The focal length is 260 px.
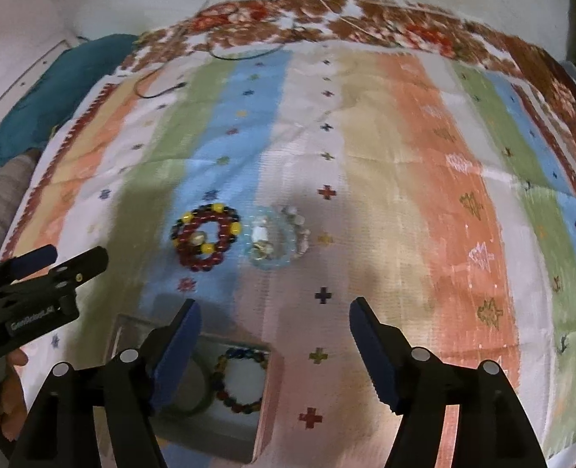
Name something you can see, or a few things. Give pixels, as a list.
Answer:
- box (267, 404)
- multicoloured bead bracelet (242, 380)

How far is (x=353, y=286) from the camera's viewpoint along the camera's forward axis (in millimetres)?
236

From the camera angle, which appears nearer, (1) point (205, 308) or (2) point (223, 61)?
(1) point (205, 308)

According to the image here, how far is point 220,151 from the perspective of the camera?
34.4 cm

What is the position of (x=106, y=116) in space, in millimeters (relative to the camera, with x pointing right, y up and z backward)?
(-438, 291, -472)

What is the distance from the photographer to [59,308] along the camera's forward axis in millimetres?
88

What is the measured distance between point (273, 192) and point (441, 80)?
45.2cm

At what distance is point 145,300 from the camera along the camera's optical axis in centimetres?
24.8

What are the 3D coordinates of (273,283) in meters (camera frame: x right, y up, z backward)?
(-0.014, -0.048, -0.247)

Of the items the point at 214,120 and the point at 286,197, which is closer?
the point at 286,197

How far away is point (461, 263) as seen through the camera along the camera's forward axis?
0.235 m

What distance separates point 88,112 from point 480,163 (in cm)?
90.5

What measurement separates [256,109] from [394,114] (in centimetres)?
21.8

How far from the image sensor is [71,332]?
0.736 feet

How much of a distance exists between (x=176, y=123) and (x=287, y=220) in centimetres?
29.3

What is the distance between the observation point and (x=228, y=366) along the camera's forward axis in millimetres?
207

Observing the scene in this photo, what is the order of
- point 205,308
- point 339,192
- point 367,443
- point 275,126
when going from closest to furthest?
point 367,443 < point 205,308 < point 339,192 < point 275,126

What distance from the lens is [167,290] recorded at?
0.254 m
